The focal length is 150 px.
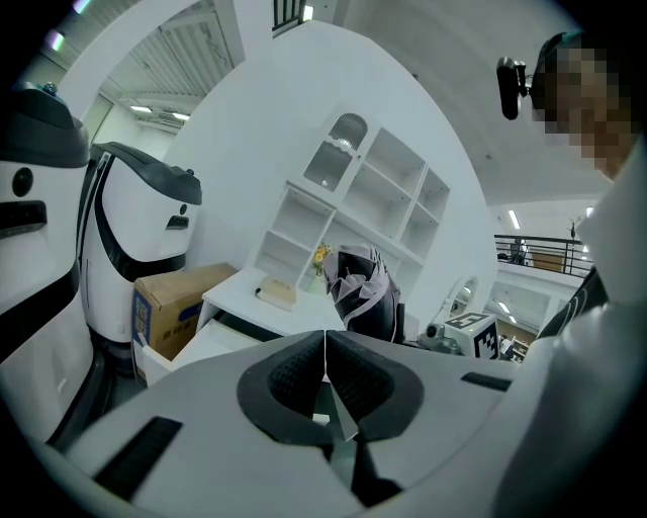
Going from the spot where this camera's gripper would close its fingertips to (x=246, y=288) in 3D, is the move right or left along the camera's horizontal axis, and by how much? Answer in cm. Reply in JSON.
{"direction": "left", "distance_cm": 33.0}

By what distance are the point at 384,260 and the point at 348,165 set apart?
760mm

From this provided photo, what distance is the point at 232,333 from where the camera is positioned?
1.566 ft

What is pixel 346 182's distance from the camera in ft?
2.56

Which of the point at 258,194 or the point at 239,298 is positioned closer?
the point at 239,298

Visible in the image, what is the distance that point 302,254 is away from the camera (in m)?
1.06

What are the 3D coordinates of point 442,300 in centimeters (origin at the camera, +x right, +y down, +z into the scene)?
(128.1, 45.4, 137.3)

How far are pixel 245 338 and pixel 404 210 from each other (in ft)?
3.63

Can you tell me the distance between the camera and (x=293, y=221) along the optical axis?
1.00 meters

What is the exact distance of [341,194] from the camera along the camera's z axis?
0.79 meters

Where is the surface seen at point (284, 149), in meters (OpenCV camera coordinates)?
(-0.275, -0.780, 0.931)

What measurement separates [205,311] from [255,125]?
1255 mm

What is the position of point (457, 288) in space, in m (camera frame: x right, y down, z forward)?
(1.508, 0.337, 1.378)

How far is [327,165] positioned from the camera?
754mm

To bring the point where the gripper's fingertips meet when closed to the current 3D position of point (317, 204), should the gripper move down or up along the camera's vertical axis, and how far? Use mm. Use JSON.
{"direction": "up", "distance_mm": 357}

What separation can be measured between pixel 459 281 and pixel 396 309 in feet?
6.26

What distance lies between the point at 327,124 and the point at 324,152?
0.635 feet

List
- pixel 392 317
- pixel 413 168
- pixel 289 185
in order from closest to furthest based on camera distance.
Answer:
pixel 392 317 < pixel 289 185 < pixel 413 168

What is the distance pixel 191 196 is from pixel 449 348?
3.384 feet

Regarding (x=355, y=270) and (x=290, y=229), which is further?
(x=290, y=229)

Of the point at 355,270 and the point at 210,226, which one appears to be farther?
the point at 210,226

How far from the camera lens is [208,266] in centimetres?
73.5

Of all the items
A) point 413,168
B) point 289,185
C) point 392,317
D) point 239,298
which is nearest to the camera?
point 392,317

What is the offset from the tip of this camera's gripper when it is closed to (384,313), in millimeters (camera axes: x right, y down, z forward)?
(59, 6, 45)

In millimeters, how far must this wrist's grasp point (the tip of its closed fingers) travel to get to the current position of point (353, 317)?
55

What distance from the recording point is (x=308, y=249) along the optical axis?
817mm

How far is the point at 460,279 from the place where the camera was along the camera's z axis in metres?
1.39
